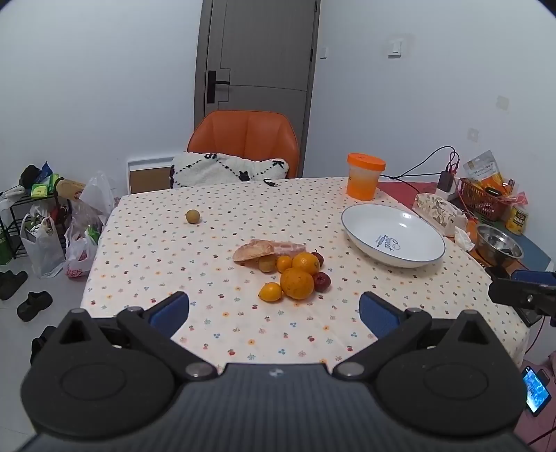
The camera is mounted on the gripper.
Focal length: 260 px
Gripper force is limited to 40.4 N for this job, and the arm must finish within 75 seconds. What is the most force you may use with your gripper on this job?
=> I may use at most 40.4 N of gripper force.
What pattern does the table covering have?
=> It is pale with small coloured specks or dots scattered all over it.
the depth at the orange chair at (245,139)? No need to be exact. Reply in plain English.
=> The camera is 43 inches from the orange chair at (245,139).
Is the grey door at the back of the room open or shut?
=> It looks shut.
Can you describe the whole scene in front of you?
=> I'm looking across a table with a speckled covering, with a cluster of round, fruit-like items near the middle and a white dish to the right. A chair stands at the far end in front of a grey door, and bags and shoes are on the floor to the left. My black gripper fingers show at the bottom of the view.
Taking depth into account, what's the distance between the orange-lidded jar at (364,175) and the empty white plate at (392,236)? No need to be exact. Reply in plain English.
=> Straight line: 8 inches.
